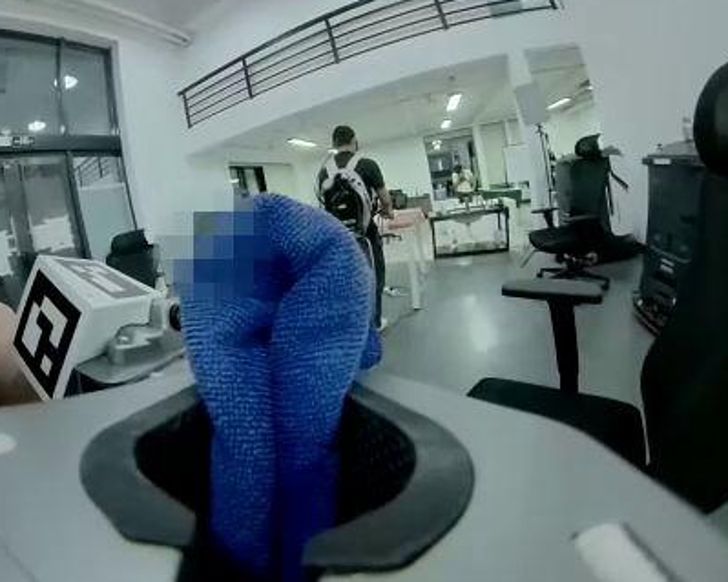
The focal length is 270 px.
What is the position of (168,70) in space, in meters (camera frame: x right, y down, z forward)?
(-3.490, -4.122, 3.209)

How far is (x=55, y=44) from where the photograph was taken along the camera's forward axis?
52.10 inches

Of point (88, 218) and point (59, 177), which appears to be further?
point (88, 218)

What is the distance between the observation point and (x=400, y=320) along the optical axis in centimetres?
245.1

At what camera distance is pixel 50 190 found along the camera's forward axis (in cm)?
201.2

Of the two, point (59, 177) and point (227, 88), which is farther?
point (227, 88)

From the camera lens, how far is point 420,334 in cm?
219.3

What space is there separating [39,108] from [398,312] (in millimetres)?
5494

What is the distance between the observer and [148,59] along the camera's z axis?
275.3cm

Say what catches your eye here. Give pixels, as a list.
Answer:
- blue cloth (274, 338)

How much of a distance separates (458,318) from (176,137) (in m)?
5.34

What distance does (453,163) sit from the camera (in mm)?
7251

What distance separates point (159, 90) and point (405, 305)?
543.1 cm

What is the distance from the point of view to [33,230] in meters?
1.89

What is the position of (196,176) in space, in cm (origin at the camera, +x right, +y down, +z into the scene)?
(-322.2, -219.5, 435.5)

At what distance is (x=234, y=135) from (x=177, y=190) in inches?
59.36

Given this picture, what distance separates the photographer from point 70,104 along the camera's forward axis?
76.87 inches
